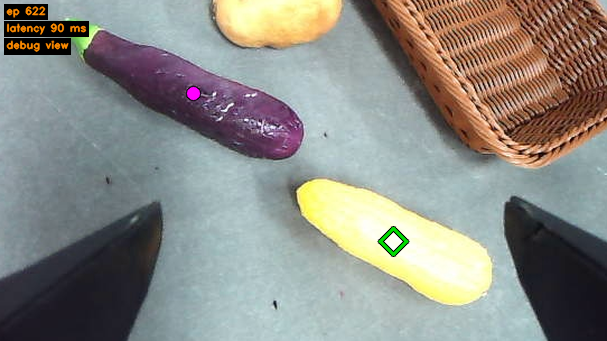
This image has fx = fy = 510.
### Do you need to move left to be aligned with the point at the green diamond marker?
No

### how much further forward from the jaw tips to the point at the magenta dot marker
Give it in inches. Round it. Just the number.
7

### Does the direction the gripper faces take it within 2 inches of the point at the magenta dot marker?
No

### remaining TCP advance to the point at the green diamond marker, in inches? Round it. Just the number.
6

